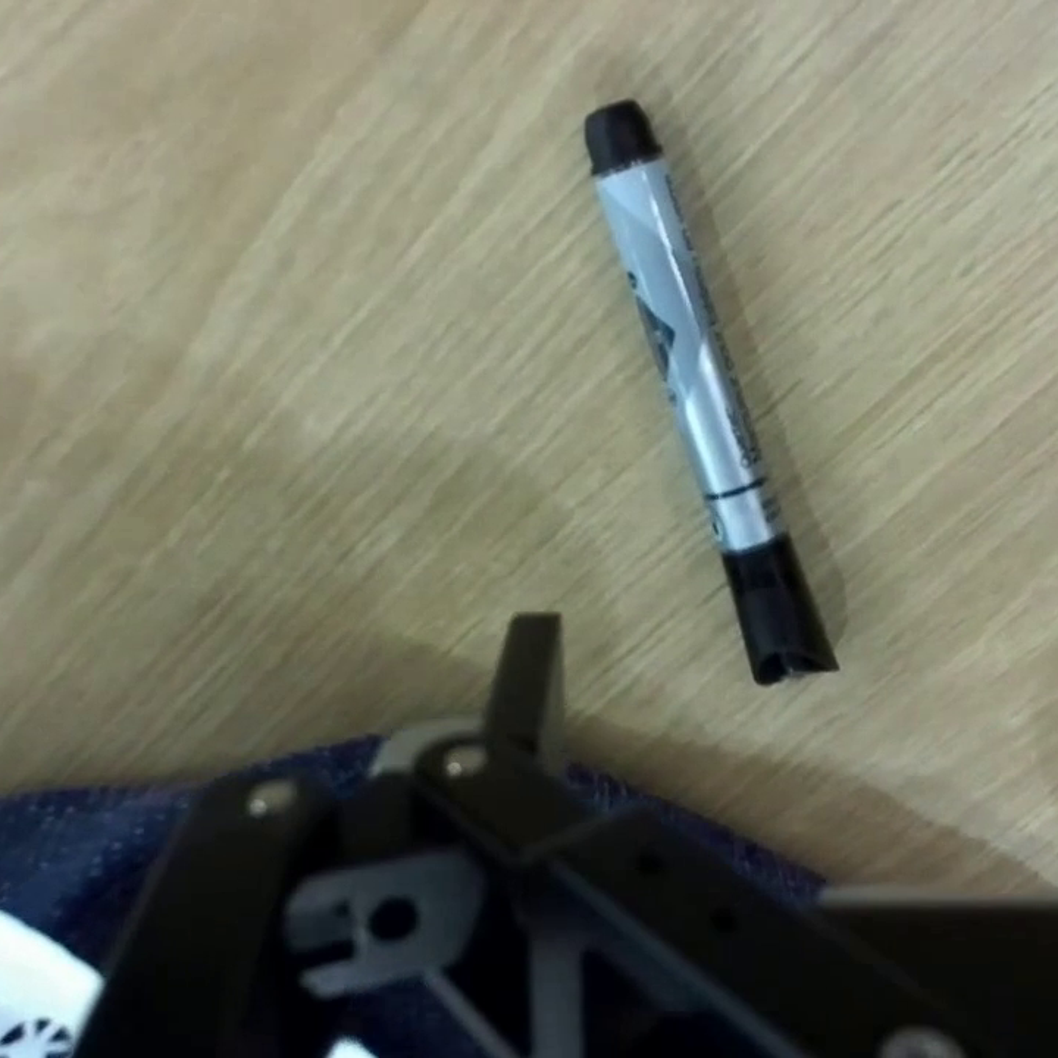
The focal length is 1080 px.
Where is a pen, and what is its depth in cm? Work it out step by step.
Location: (785, 637)
Edges: (606, 106), (796, 675)
Size in the image = sqrt((796 - 606)^2 + (675 - 106)^2) = 600 px
Physical size: about 13.2 cm
Depth = focal length * physical size / size in the image = 1080 * 13.2 / 600 = 23.8 cm
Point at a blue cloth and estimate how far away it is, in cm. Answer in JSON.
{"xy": [46, 854], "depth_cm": 23.7}
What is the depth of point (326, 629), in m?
0.265
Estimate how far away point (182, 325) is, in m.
0.245
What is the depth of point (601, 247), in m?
0.241
